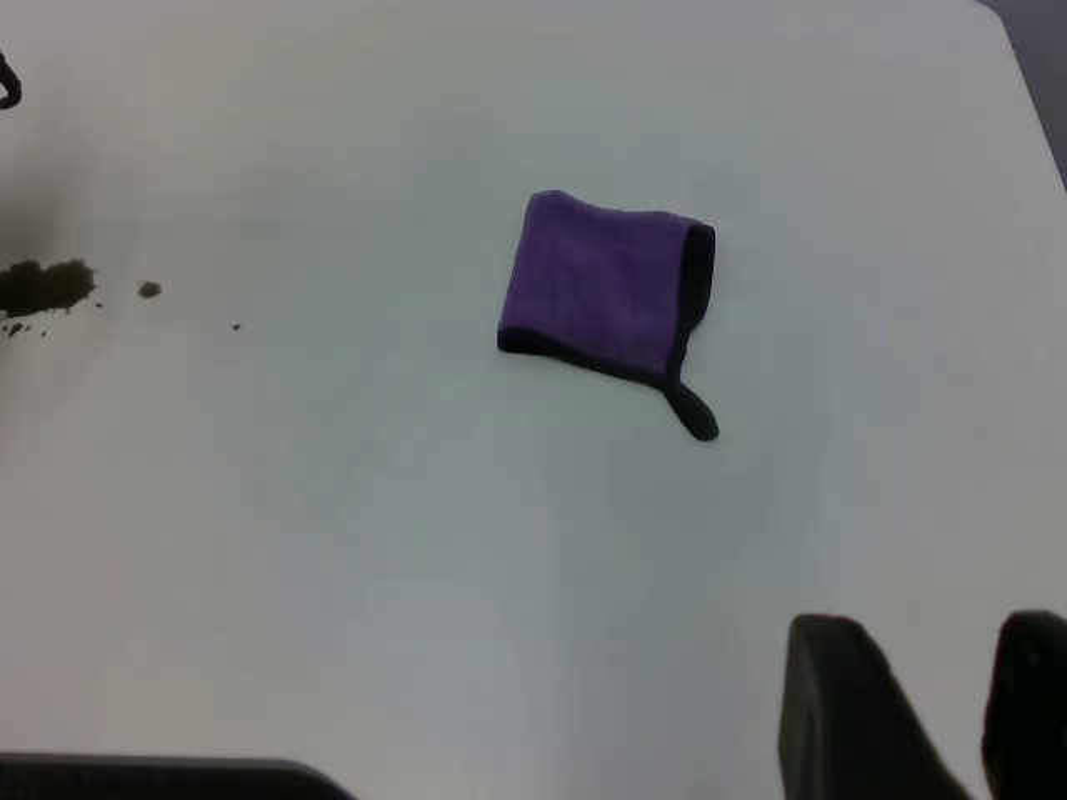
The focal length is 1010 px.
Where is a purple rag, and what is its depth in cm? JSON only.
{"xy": [601, 287], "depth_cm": 58.6}
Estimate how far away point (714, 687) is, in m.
0.483
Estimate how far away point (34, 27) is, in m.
0.733
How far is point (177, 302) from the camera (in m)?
0.602
